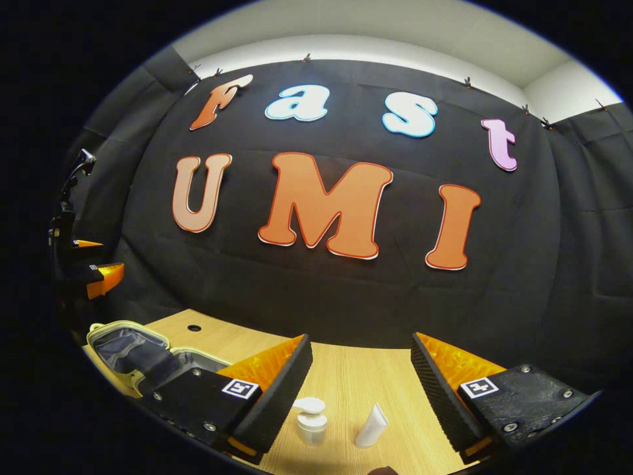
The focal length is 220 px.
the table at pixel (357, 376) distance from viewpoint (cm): 47.0
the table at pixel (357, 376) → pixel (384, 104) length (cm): 96.0
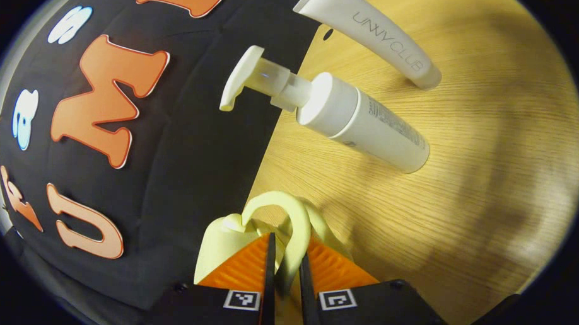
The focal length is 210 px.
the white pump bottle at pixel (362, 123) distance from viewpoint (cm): 13.7
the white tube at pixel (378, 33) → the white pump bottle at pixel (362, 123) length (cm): 10.2
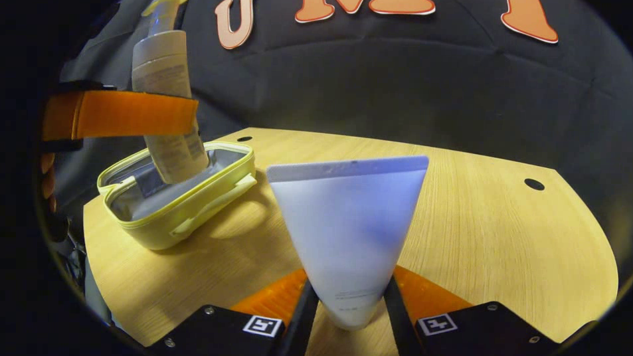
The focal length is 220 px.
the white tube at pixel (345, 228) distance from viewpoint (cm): 7.7
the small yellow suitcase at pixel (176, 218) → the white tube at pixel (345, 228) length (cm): 24.6
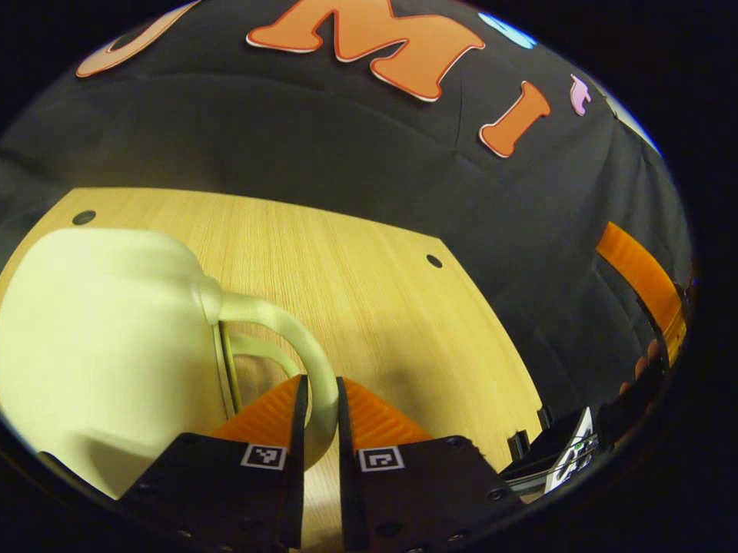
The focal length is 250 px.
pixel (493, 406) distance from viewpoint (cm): 43.6
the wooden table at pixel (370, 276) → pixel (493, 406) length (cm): 45.7
